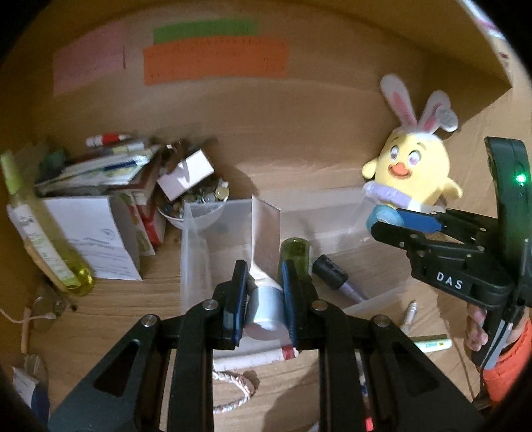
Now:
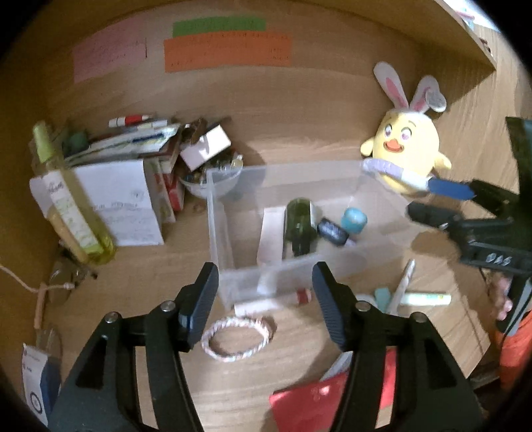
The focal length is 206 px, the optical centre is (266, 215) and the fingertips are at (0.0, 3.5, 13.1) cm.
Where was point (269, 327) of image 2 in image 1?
[250, 385]
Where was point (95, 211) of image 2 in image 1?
[69, 243]
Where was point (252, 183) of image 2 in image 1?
[238, 215]
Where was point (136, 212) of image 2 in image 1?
[109, 249]
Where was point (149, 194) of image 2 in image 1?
[119, 233]
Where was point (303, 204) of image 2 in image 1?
[299, 244]
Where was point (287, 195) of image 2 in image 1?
[280, 227]
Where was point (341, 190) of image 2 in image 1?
[340, 222]
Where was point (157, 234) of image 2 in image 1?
[133, 271]
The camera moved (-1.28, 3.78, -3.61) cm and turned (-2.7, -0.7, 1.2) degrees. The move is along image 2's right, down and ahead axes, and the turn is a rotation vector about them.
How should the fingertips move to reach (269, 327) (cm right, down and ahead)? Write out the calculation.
In image 1: (250, 385)
Lens distortion: too large to triangulate
Depth ~ 18.8 cm
Right of the camera ~ 0.3 cm
Down from the camera ~ 11.5 cm
From the fingertips = (right, down, depth) - fingertips = (0.3, 11.5, 18.8) - (0.0, 3.5, 13.1) = (0.3, 8.0, 5.7) cm
Between the fingers? no
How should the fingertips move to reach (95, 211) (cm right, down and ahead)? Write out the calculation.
In image 1: (69, 243)
Lens distortion: too large to triangulate
Depth ~ 20.8 cm
Right of the camera ~ -23.3 cm
Down from the camera ~ -0.5 cm
From the fingertips = (right, down, depth) - fingertips = (-23.3, -0.5, 20.8) - (0.0, 3.5, 13.1) = (-23.3, -4.0, 7.7) cm
Between the fingers? no
